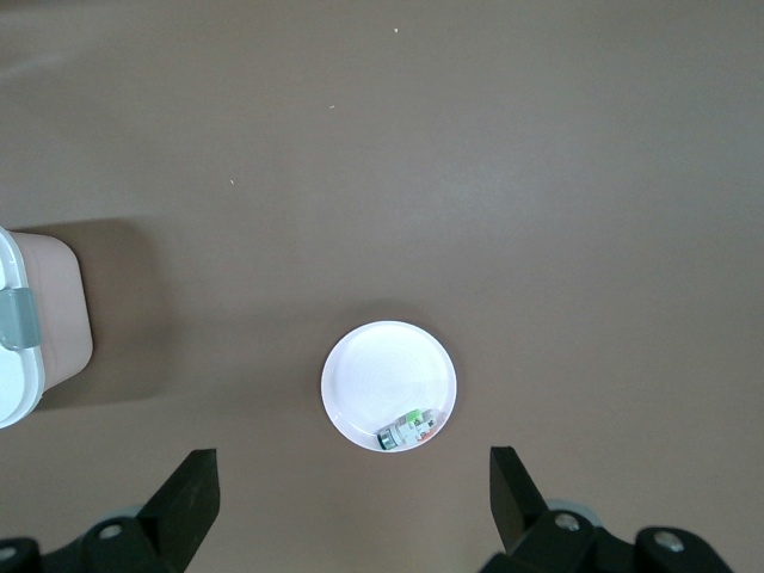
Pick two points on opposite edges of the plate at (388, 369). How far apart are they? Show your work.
Actual size ≈ 18.3 cm
Opposite edges: (321, 386), (455, 386)
Size in pixels = 455 - 321 = 134 px
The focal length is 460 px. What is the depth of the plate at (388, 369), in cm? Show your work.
Depth = focal length · actual size / size in pixels = 460 · 18.3 / 134 = 62.8 cm
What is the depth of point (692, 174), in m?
0.606
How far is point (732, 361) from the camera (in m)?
0.630
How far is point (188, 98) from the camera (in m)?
0.610
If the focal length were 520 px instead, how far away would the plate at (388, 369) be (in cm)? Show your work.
Depth = focal length · actual size / size in pixels = 520 · 18.3 / 134 = 71.0 cm
